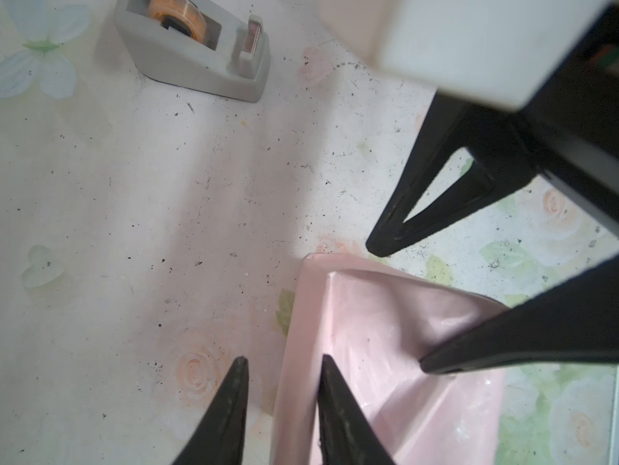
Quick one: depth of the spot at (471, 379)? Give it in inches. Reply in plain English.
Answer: Estimated at 4.4 inches.
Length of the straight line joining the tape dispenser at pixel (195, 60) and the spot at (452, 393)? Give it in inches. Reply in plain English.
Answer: approx 10.0 inches
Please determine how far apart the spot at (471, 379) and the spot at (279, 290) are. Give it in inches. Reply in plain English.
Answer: Somewhere around 6.0 inches.
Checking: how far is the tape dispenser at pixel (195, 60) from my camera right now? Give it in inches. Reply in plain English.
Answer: It's about 7.8 inches away.
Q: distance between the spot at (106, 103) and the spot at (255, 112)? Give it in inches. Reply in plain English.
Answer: Best guess: 5.3 inches.
